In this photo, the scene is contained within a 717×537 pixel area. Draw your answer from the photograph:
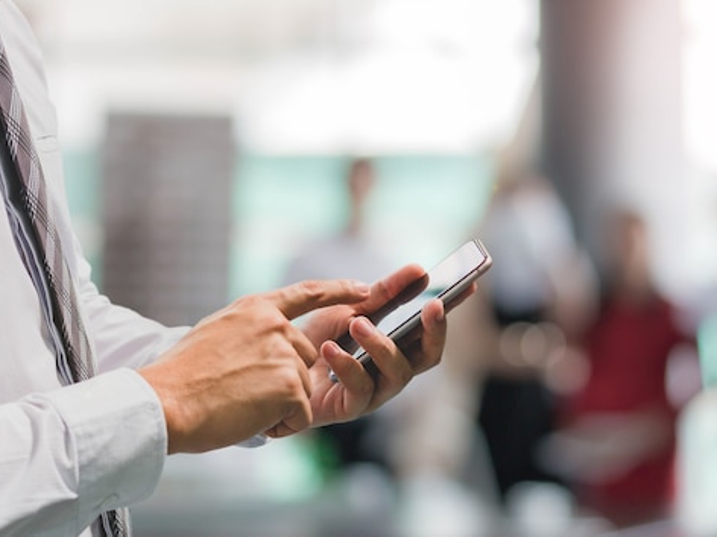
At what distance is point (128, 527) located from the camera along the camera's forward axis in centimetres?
120

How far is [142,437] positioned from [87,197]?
6.34m

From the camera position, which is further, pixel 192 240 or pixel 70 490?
pixel 192 240

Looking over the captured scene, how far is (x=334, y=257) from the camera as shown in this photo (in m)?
5.97

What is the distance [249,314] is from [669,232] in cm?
648

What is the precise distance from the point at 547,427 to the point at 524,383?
0.72ft

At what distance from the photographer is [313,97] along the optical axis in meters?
7.91

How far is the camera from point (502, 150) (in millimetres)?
7611

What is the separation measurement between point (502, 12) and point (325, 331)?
6.63 meters

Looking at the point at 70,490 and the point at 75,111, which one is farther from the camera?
the point at 75,111

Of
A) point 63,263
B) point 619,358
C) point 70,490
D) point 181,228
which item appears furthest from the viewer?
point 181,228

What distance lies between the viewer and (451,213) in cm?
782

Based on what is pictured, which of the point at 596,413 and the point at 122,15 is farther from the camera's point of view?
the point at 122,15

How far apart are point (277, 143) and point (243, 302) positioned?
664 cm

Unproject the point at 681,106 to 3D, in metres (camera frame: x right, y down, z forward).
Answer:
(1.74, -0.87, 7.41)

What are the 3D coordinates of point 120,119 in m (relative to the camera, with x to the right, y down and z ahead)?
(-1.28, -0.80, 7.31)

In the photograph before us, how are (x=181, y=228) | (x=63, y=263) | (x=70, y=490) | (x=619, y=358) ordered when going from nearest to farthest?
(x=70, y=490) < (x=63, y=263) < (x=619, y=358) < (x=181, y=228)

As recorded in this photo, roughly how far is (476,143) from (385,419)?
219cm

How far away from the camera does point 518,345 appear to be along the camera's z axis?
20.0 ft

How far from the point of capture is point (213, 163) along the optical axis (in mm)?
7371

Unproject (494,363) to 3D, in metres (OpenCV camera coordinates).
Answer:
(0.61, 0.42, 6.12)

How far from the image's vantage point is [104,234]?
7066 millimetres

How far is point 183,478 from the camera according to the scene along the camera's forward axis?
6.53m
